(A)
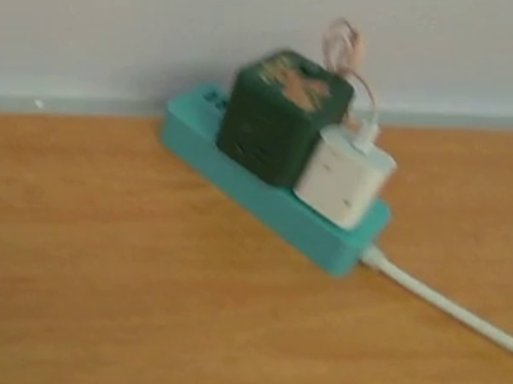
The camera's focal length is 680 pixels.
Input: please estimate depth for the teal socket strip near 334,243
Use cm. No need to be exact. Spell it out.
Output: Forty-one centimetres
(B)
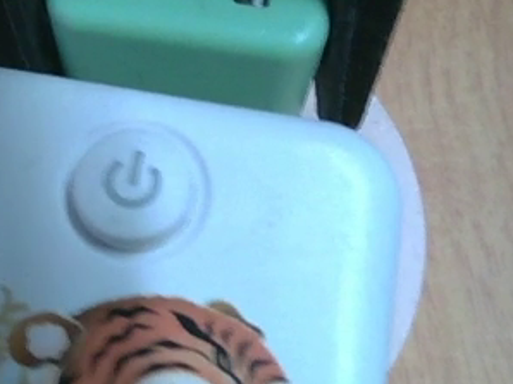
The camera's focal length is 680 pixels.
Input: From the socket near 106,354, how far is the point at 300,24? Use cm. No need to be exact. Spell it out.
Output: Five centimetres
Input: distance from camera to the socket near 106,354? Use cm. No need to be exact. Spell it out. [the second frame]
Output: Six centimetres
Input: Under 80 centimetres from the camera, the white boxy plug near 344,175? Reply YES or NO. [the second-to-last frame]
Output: YES
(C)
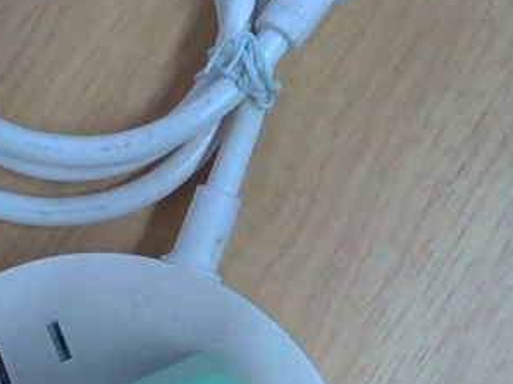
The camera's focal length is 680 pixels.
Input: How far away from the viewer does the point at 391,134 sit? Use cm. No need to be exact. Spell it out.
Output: Seventeen centimetres
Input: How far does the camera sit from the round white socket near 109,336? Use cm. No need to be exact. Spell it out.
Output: Thirteen centimetres
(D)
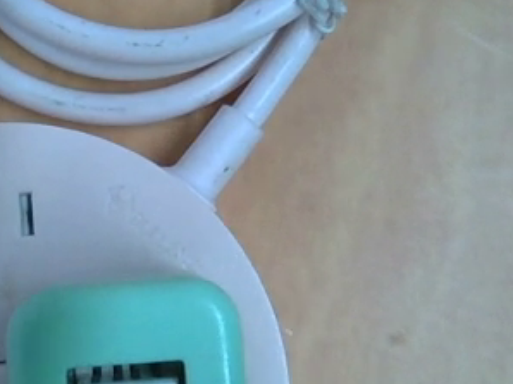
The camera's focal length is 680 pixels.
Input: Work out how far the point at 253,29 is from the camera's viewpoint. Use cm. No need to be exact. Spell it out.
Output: Fourteen centimetres
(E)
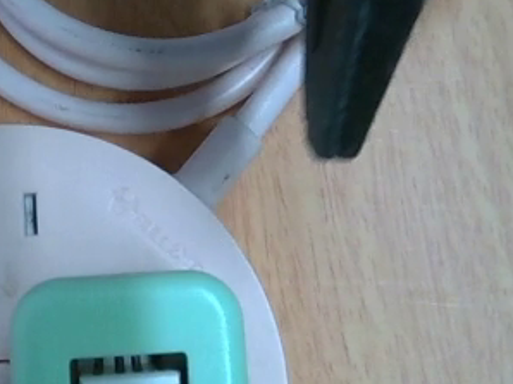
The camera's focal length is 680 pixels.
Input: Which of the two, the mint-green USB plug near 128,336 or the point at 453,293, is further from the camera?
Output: The point at 453,293
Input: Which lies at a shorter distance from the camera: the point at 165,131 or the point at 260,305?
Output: The point at 260,305
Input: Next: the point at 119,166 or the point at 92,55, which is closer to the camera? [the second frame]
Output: The point at 119,166
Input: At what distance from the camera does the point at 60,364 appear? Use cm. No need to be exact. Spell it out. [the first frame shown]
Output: Thirty-three centimetres
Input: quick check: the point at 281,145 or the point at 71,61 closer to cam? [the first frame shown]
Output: The point at 281,145
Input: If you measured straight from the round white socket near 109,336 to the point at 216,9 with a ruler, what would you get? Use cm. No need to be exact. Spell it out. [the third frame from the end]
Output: Eight centimetres
